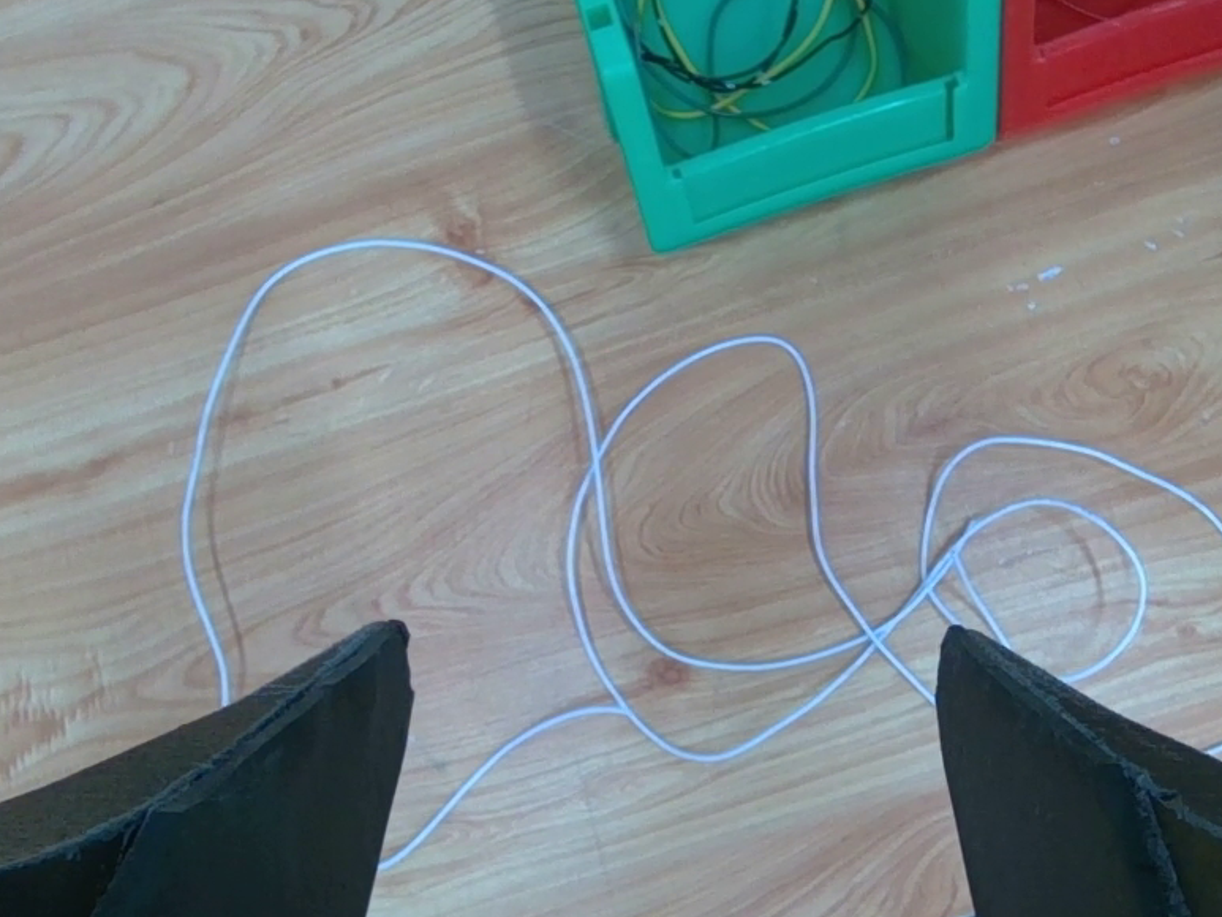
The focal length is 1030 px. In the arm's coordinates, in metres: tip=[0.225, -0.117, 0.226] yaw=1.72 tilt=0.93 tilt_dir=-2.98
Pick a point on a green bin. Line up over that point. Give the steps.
Green bin: at (723, 171)
Spot straight below the gripper: (690, 616)
Gap right in the image ≈ 0.010 m
Gap up in the image ≈ 0.143 m
Image right, in the arm's axes = (cos(yaw), sin(yaw)) = (cos(1.72), sin(1.72)) = (-0.149, 0.989)
Image up, in the arm's axes = (-sin(yaw), cos(yaw)) = (-0.989, -0.149)
Move = gap right * image right + gap up * image up = 0.010 * (-0.149, 0.989) + 0.143 * (-0.989, -0.149) = (-0.143, -0.011) m
Goal = tip + move = (0.225, -0.117) + (-0.143, -0.011) = (0.082, -0.128) m
Distance to move = sqrt((-0.143)^2 + (-0.011)^2) = 0.143 m
Already lined up (within 0.02 m)? 0.143 >= 0.02, so no
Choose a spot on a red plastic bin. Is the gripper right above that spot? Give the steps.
Red plastic bin: at (1173, 13)
Spot straight below the gripper: (690, 616)
Gap right in the image ≈ 0.153 m
Gap up in the image ≈ 0.193 m
Image right, in the arm's axes = (cos(yaw), sin(yaw)) = (cos(1.72), sin(1.72)) = (-0.149, 0.989)
Image up, in the arm's axes = (-sin(yaw), cos(yaw)) = (-0.989, -0.149)
Move = gap right * image right + gap up * image up = 0.153 * (-0.149, 0.989) + 0.193 * (-0.989, -0.149) = (-0.214, 0.123) m
Goal = tip + move = (0.225, -0.117) + (-0.214, 0.123) = (0.011, 0.006) m
Distance to move = sqrt((-0.214)^2 + 0.123^2) = 0.247 m
Lined up (within 0.02 m)? 0.247 >= 0.02, so no
